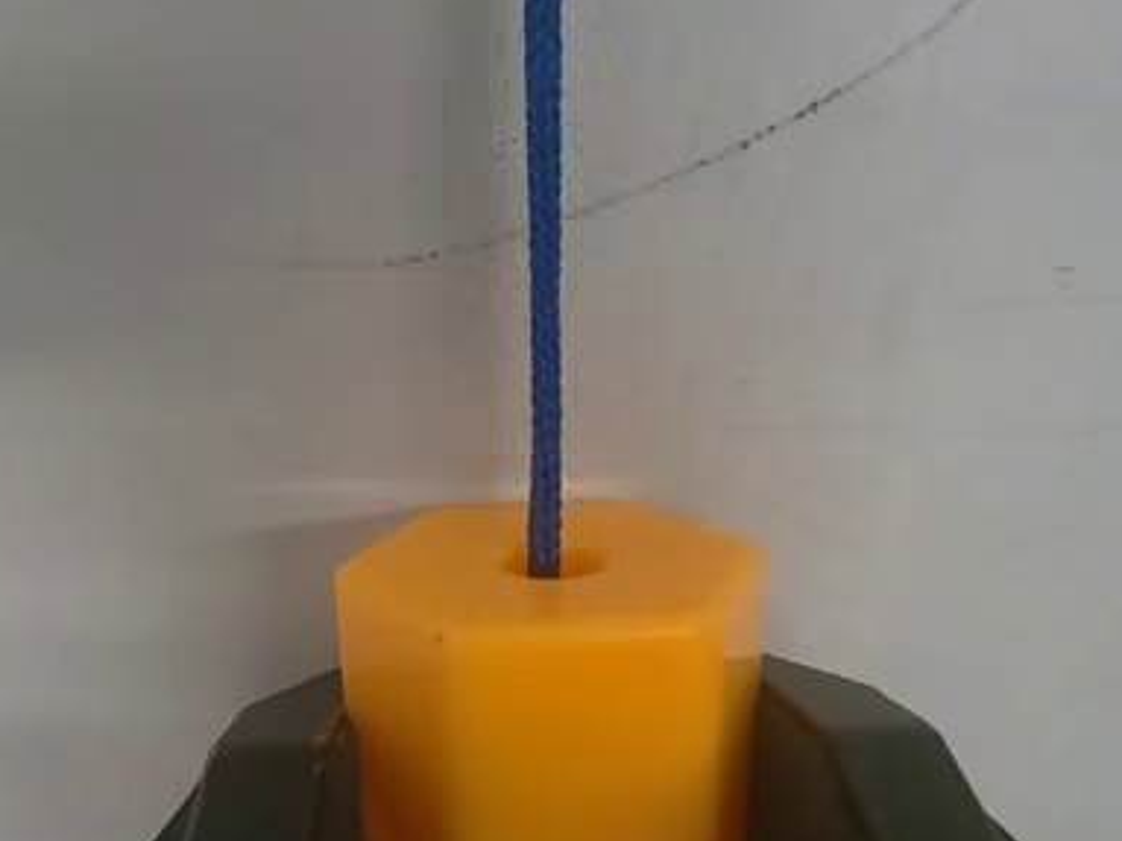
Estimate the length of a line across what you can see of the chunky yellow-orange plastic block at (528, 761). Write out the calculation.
True span ≈ 2.8 cm
Edges: (362, 765), (745, 757)
Span in pixels = √((745 − 362)² + (765 − 757)²) = 383 px
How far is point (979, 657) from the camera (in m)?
0.107
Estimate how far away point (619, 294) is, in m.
0.095
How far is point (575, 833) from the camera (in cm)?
7.9
